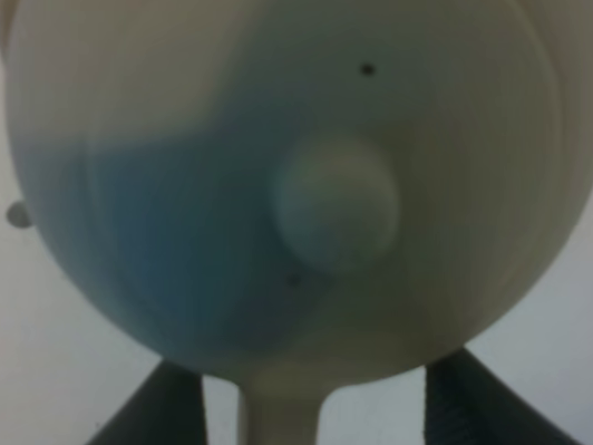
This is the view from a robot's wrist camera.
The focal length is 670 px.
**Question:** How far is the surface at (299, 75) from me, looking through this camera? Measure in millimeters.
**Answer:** It's 80mm away.

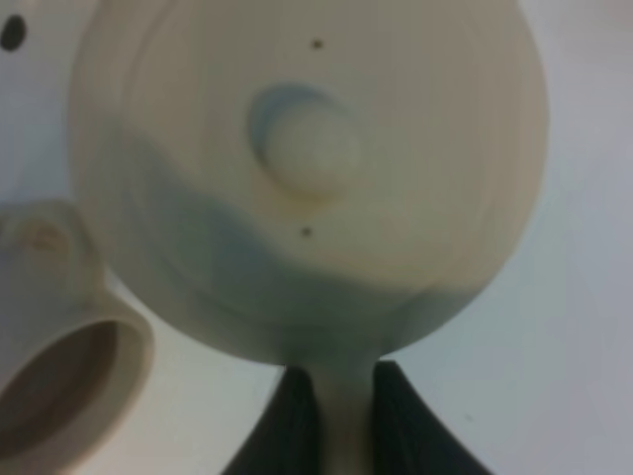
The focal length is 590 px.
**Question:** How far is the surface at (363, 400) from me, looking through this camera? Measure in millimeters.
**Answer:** It's 109mm away.

